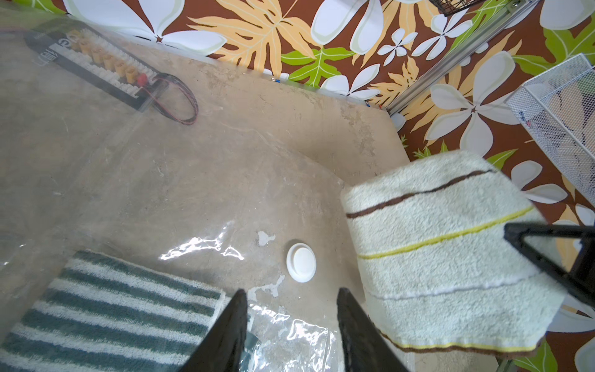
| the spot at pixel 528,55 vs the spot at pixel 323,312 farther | the spot at pixel 528,55 |
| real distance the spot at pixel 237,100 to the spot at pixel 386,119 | 517mm |
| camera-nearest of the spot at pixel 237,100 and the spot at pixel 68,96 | the spot at pixel 68,96 |
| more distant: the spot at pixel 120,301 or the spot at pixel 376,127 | the spot at pixel 376,127 |
